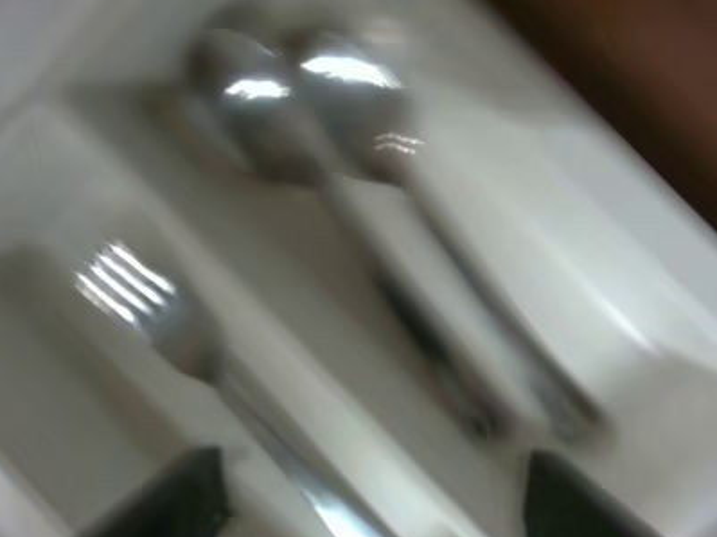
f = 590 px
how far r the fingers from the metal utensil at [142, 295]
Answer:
About 16.3 cm.
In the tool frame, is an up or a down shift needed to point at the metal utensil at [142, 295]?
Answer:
Down.
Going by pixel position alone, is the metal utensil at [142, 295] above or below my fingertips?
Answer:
Above.
